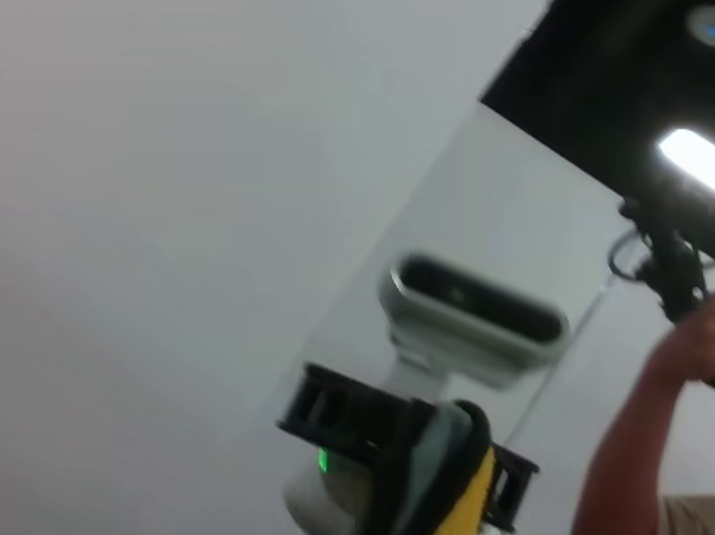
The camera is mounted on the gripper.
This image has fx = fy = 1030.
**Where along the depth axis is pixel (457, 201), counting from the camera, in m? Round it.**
Roughly 1.36 m from the viewpoint.

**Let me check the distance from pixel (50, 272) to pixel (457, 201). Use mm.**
It's about 630 mm.

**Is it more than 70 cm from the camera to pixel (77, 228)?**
Yep.

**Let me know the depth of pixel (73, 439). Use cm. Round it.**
That's 85 cm.

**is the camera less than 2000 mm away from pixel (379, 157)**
Yep.

